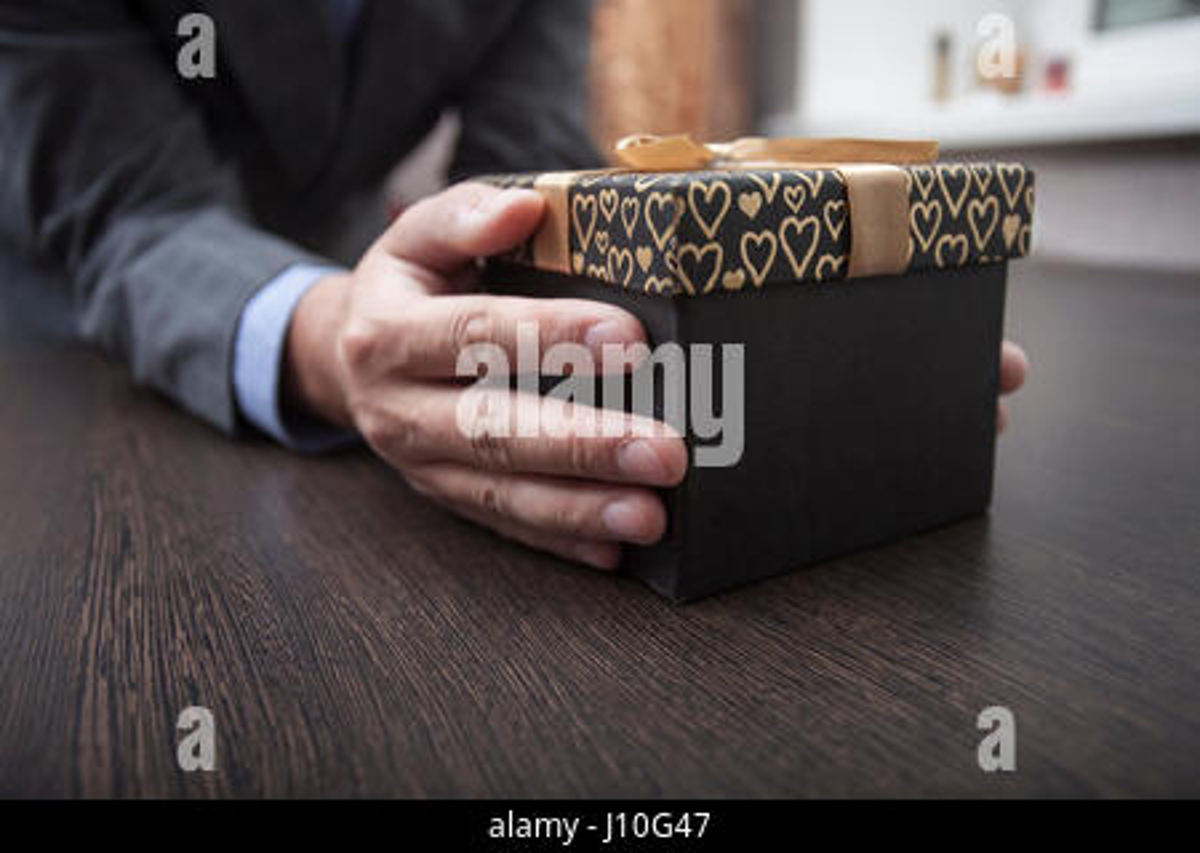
### For the light blue shirt cuff and the gift box lid, whose distance to the camera is larger?
I think the light blue shirt cuff.

### How wide should I open the fingers to get around the black gift box?
Approximately 5.5 inches.

### how long is the gift box lid actually, not in the image
That's around 5.6 inches.

